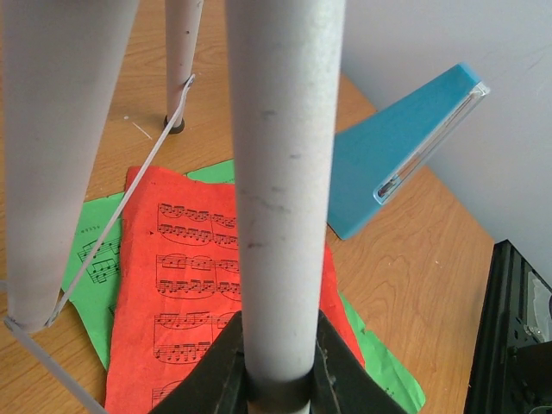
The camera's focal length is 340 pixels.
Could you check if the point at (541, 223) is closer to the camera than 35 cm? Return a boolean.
false
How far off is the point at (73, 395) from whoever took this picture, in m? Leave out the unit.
0.190
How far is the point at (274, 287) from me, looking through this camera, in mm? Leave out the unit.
59
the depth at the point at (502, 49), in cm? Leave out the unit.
56.1
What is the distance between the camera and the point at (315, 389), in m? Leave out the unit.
0.069
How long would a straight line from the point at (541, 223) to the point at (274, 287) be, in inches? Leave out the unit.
29.6
